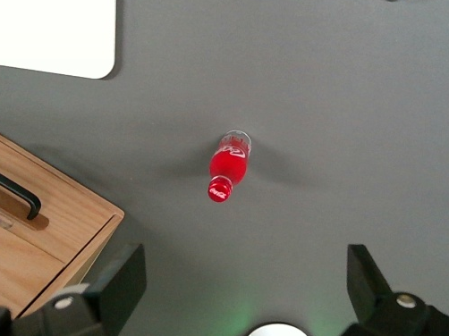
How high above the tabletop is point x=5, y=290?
about 239mm
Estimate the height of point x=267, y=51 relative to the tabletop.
about 0mm
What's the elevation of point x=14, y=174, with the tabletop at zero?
about 64mm
